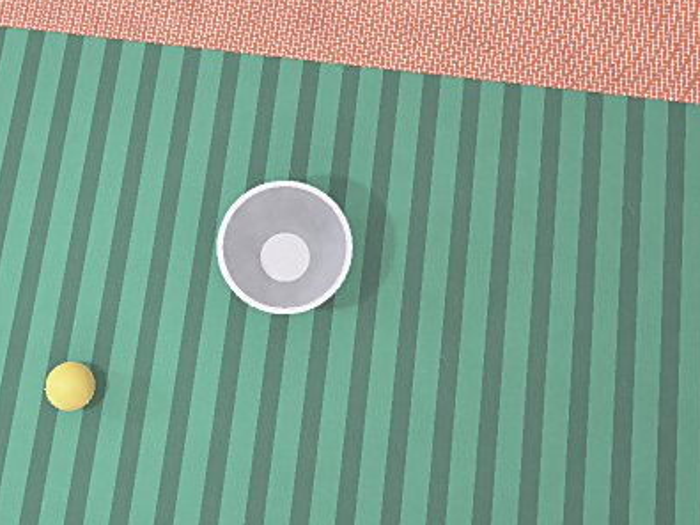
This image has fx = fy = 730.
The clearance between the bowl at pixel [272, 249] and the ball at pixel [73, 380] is 14.1 cm.
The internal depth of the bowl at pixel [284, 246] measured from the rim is 5.3 cm.
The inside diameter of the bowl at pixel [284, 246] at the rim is 10.1 cm.
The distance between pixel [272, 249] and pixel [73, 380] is 20.0 cm.
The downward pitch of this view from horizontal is 80°.
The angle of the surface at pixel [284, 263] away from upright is 90°.
